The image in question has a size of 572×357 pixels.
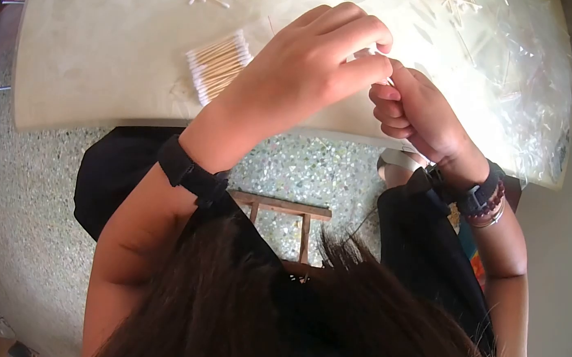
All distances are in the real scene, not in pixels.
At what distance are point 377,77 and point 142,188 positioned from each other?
195 mm

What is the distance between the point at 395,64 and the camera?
180 mm

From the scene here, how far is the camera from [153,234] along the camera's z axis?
181mm

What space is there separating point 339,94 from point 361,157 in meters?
0.629

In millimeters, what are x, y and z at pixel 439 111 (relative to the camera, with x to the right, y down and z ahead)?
(126, -55, 172)

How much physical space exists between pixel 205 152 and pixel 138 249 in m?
0.104

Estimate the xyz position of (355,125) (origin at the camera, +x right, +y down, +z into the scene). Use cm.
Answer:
(9.0, -6.9, 31.1)

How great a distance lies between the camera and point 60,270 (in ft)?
2.807

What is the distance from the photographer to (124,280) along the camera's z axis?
0.178 m

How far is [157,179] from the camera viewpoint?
0.600 ft

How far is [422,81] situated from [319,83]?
11.4cm

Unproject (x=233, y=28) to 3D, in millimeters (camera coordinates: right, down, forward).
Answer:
(-58, -178, 253)

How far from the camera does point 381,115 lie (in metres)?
0.220

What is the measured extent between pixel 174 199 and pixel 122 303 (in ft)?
0.397

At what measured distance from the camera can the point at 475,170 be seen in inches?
7.00

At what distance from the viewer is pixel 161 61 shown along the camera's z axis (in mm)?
261

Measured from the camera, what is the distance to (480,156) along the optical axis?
17.9 cm
